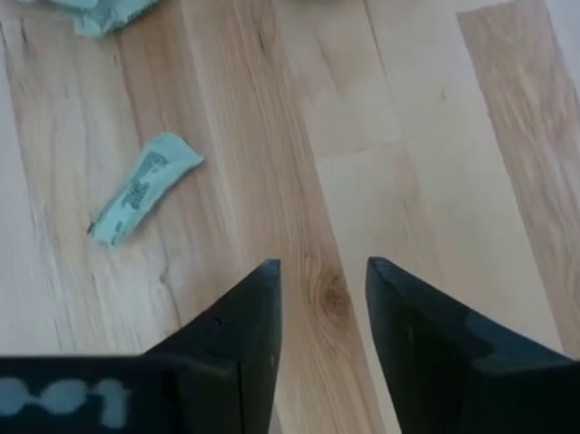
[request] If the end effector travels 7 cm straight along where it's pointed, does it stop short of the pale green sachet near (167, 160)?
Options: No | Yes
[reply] Yes
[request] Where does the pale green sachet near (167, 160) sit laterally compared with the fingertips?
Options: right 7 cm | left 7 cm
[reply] left 7 cm
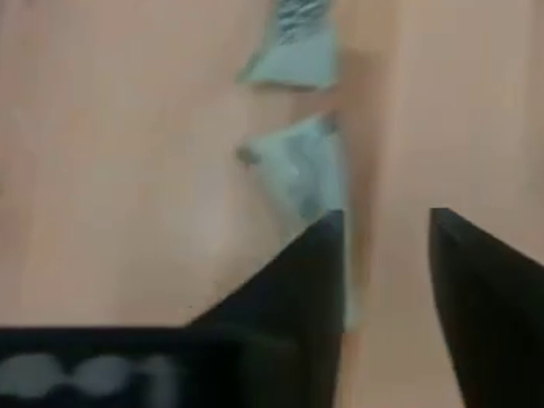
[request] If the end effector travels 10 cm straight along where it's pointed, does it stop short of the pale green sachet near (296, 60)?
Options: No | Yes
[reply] No
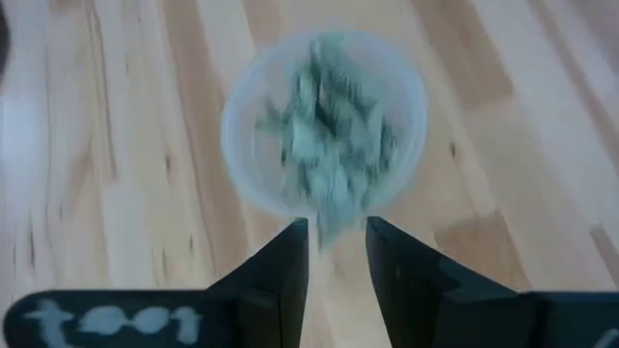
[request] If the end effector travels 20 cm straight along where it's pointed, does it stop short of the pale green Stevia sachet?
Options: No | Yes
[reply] No
